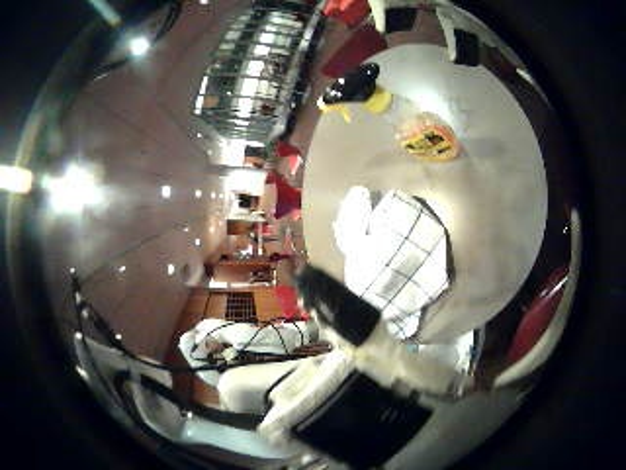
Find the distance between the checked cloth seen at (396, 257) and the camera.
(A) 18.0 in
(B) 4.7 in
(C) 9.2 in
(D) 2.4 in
(C)
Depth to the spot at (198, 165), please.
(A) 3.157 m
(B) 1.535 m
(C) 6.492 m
(A)
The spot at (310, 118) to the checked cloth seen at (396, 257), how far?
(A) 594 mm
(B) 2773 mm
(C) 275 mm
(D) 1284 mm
(B)
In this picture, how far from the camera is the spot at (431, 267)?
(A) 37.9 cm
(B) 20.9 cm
(B)
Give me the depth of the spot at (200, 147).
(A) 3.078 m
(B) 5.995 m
(A)
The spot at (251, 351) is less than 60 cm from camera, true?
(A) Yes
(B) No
(A)
